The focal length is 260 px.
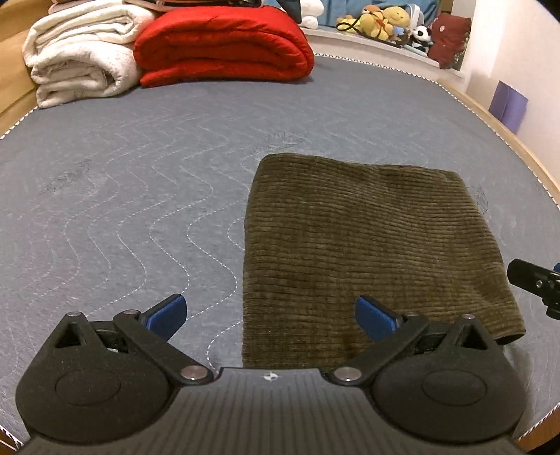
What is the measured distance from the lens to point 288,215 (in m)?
0.272

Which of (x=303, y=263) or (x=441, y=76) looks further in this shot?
(x=441, y=76)

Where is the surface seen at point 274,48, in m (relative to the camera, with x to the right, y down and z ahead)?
(0.008, -0.586, 0.667)

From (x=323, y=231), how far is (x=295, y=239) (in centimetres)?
3.2

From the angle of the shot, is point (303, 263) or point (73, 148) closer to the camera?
point (303, 263)

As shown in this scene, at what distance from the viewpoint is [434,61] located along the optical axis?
1.060 meters

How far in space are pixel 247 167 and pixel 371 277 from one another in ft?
0.981

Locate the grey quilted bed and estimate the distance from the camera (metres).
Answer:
(140,175), 0.423 metres

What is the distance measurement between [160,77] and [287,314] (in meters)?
0.912

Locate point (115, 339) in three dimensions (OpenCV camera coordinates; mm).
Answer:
(-60, 40, 81)

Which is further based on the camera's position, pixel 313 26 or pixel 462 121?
pixel 313 26

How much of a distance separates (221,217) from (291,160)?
127mm

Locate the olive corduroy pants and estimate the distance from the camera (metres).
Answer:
(371, 245), 0.260 metres

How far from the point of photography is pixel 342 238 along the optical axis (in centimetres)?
26.1

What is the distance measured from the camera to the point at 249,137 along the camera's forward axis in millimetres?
519

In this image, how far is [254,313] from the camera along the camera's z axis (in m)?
0.220

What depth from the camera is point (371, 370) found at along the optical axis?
0.207 feet

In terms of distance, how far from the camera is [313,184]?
301 millimetres

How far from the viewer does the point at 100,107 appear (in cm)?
66.2
